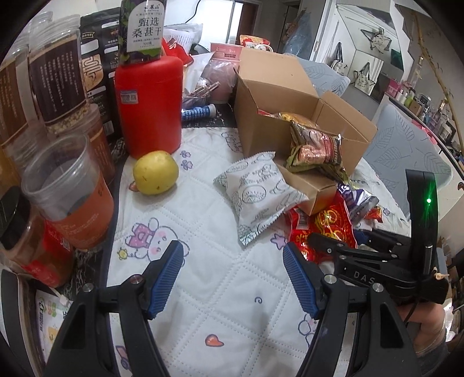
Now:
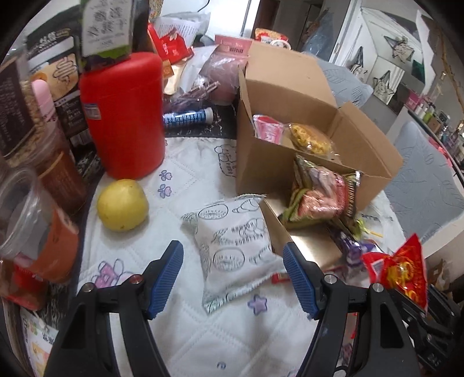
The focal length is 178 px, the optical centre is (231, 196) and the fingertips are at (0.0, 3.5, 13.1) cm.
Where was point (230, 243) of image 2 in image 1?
[253, 182]
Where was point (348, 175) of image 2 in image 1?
[331, 136]
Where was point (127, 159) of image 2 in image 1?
[153, 140]
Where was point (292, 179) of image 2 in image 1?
[290, 141]
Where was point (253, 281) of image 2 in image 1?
[276, 211]
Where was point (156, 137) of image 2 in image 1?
[176, 123]
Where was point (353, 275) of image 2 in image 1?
[351, 218]
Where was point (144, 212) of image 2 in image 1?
[176, 176]
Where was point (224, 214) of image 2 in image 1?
[245, 166]
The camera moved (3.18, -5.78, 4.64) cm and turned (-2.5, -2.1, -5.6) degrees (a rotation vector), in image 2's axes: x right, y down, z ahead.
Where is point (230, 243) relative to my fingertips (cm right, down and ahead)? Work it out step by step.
Match in image 1: (253, 182)
Lens distortion: small
Corrected for the turn = (253, 182) rotated by (2.5, 2.1, 5.6) degrees = (261, 177)
Disparity in y = 177 - 243 = -66 px
Pixels from centre = 177 - 196 = -19 px
Depth = (focal length * move down - pixels from centre * move ahead) / disparity = (178 * (-5.78) - (-19) * 4.64) / (-66) = (-1028.84 - (-88.16)) / (-66) = -940.68 / (-66) = 14.3 cm
Right of the camera = (x - centre x) * depth / focal length = (230 - 231) * 14.3 / 178 = -0.1 cm
Down from the camera = (y - centre y) * depth / focal length = (243 - 196) * 14.3 / 178 = 3.8 cm
From the fingertips = (right, down, depth) - fingertips = (-0.1, 3.8, 14.3) - (0.0, 3.5, 13.1) = (-0.1, 0.3, 1.2) cm
Between the fingers? maybe
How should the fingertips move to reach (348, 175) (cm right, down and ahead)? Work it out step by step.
Match in image 1: (331, 136)
Lens distortion: too large to triangulate
Depth ≈ 15.7 cm
Right of the camera ≈ 12.3 cm
Down from the camera ≈ -2.2 cm
From the fingertips = (right, down, depth) - fingertips = (12.3, -2.2, 15.7) - (0.0, 3.5, 13.1) = (12.3, -5.7, 2.6) cm
Between the fingers? no
